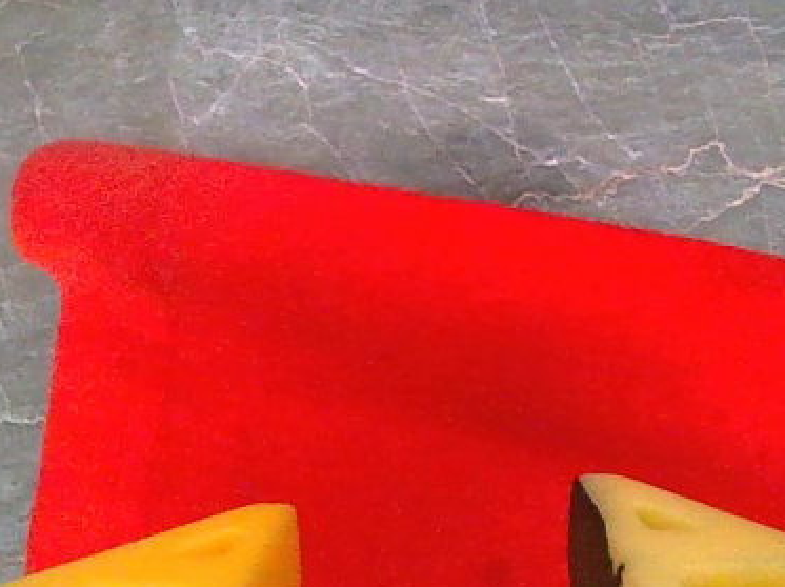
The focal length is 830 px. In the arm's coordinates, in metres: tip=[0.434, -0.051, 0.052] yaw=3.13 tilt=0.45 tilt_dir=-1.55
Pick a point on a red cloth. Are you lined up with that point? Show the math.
Red cloth: at (400, 365)
Where the gripper would land: (437, 436)
Offset right in the picture ~ -0.006 m
Offset up in the picture ~ 0.012 m
Picture right, in the arm's axes = (cos(yaw), sin(yaw)) = (cos(3.13), sin(3.13)) = (-1.000, 0.012)
Picture up, in the arm's axes = (-sin(yaw), cos(yaw)) = (-0.012, -1.000)
Move = offset right * picture right + offset up * picture up = -0.006 * (-1.000, 0.012) + 0.012 * (-0.012, -1.000) = (0.006, -0.012) m
Target = tip + move = (0.434, -0.051) + (0.006, -0.012) = (0.440, -0.063) m
Distance to move = sqrt(0.006**2 + (-0.012)**2) = 0.013 m
Lined up (within 0.02 m)? 0.013 < 0.02, so yes
